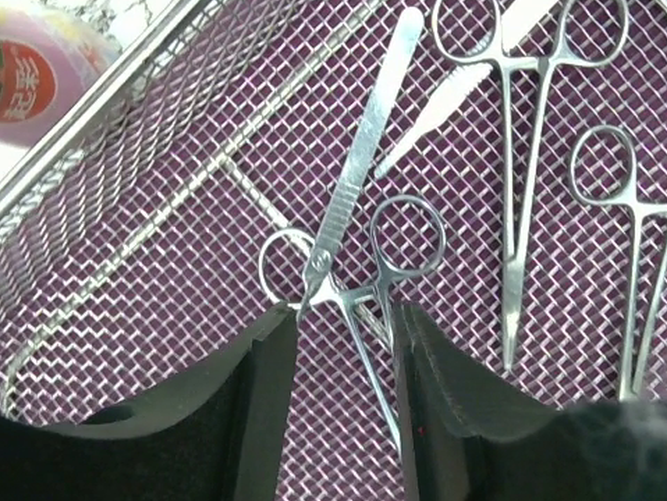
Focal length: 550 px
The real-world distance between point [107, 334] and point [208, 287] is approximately 2 inches.
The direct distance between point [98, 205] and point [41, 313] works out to 2 inches.
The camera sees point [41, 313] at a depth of 9 inches.
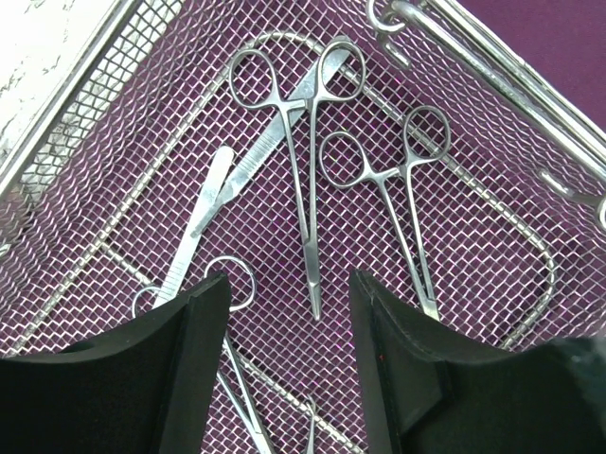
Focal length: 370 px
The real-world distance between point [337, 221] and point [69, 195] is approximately 6 inches.
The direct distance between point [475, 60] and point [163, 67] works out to 6 inches.
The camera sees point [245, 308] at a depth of 8 inches.
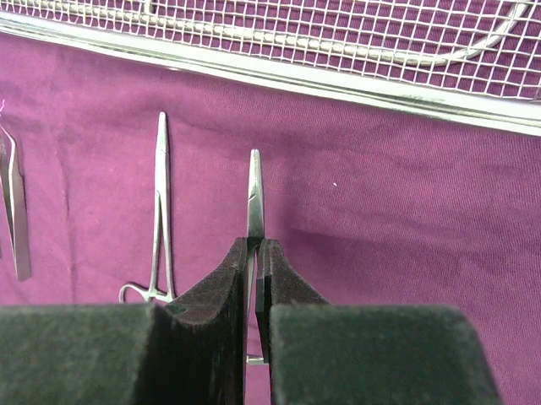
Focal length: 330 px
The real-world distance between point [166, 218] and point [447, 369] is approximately 7 inches.
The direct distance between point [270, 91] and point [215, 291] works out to 4 inches.
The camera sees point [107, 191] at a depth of 8 inches.
